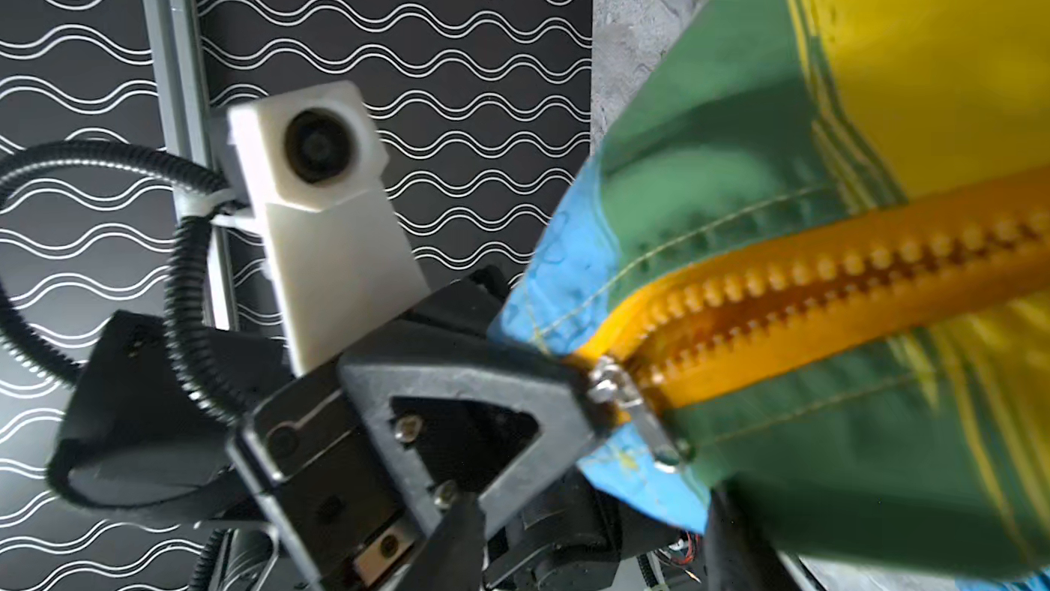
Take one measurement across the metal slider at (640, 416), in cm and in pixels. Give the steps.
Physical size ≈ 2.4 cm
Edge pixels: (593, 369), (681, 457)
Size in the image = sqrt((681 - 593)^2 + (457 - 369)^2) = 124 px
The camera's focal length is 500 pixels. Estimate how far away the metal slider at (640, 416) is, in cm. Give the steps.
Depth = focal length * physical size / size in the image = 500 * 2.4 / 124 = 9.7 cm
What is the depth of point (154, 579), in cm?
54.4
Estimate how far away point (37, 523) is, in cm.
49.6
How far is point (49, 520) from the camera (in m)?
0.499
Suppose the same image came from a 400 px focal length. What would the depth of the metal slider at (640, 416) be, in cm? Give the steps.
Depth = focal length * physical size / size in the image = 400 * 2.4 / 124 = 7.7 cm
